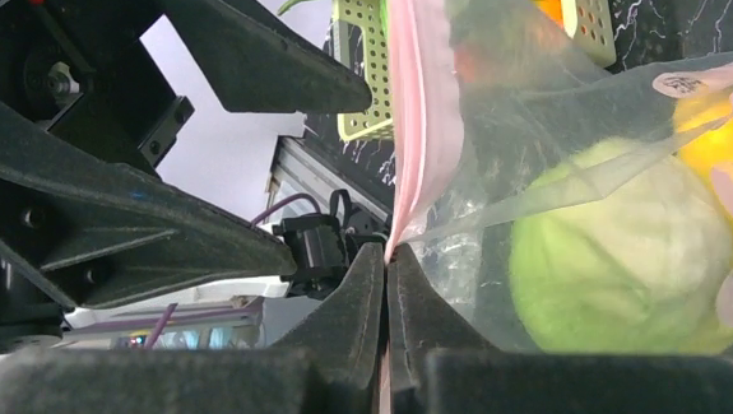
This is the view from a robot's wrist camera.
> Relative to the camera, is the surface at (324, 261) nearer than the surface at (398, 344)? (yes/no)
No
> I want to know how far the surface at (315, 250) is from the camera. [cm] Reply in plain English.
The surface at (315, 250) sits 48.5 cm from the camera.
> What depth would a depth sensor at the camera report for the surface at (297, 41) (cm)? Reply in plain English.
The surface at (297, 41) is at a depth of 21.2 cm.
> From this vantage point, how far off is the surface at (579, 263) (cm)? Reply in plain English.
In camera coordinates, the surface at (579, 263) has a depth of 19.9 cm.
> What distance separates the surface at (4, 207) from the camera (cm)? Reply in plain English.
The estimated depth of the surface at (4, 207) from the camera is 16.6 cm.
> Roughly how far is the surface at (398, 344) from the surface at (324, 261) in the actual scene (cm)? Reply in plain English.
The surface at (398, 344) and the surface at (324, 261) are 40.6 cm apart.
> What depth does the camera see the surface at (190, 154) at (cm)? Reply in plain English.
The distance from the camera to the surface at (190, 154) is 82.0 cm.
